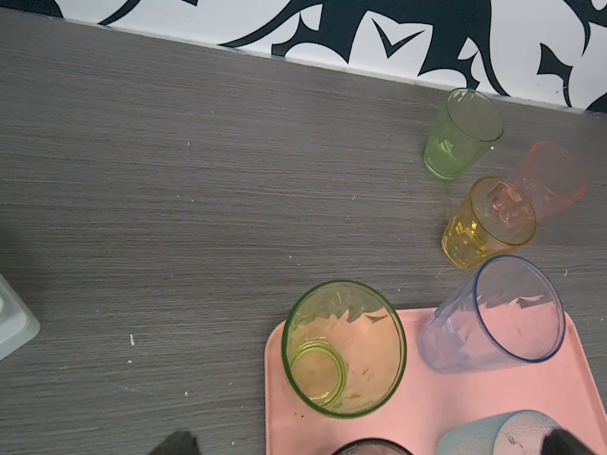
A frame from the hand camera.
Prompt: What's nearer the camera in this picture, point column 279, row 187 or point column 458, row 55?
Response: It's point column 279, row 187.

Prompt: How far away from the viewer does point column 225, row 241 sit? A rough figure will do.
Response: Looks like 41 cm.

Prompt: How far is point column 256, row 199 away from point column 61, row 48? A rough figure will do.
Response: approx 29 cm

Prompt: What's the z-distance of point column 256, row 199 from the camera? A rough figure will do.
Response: The depth is 44 cm.

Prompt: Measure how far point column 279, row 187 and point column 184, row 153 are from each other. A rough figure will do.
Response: About 11 cm apart.

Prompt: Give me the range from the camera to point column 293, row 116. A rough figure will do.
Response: Estimated at 50 cm.

